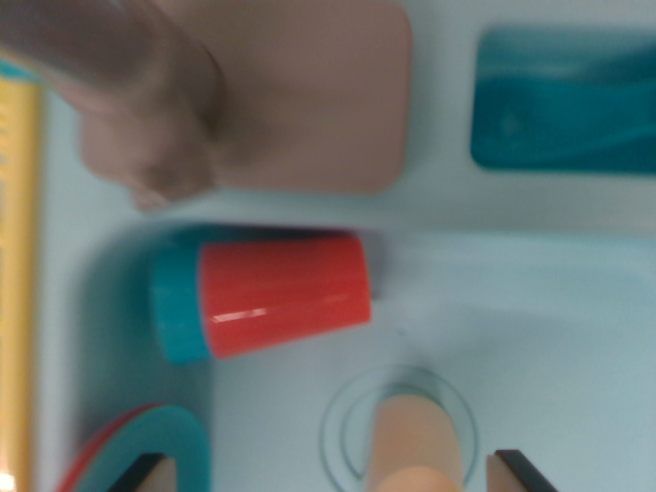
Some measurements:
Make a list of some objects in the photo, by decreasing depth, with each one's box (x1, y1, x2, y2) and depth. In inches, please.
- red cup: [154, 235, 371, 362], 7.9 in
- beige cylindrical object: [367, 395, 463, 492], 7.3 in
- yellow plastic rack: [0, 60, 41, 492], 6.6 in

